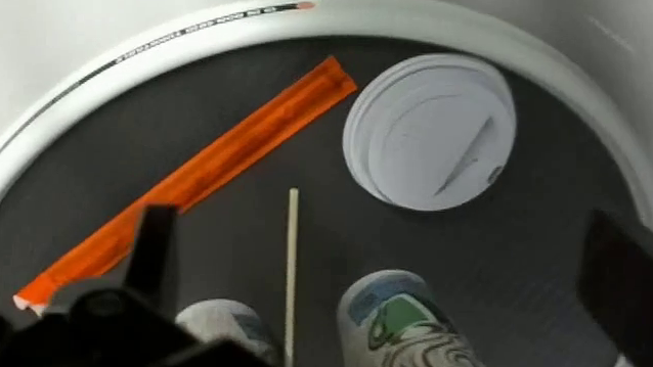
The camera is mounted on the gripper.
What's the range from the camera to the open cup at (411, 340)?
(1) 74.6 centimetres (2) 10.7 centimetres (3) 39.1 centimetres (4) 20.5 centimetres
3
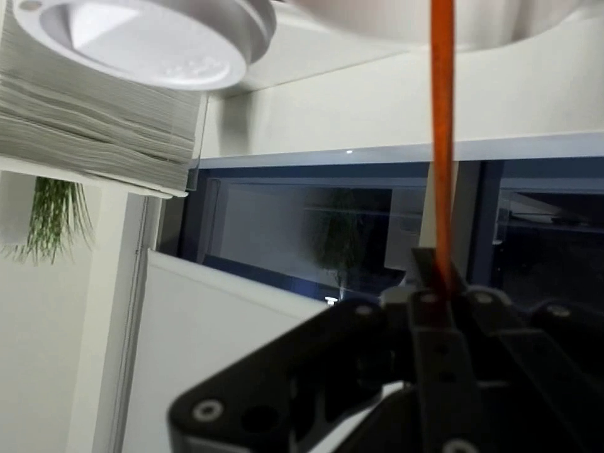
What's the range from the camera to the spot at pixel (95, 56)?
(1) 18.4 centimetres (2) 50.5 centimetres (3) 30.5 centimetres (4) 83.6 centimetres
1
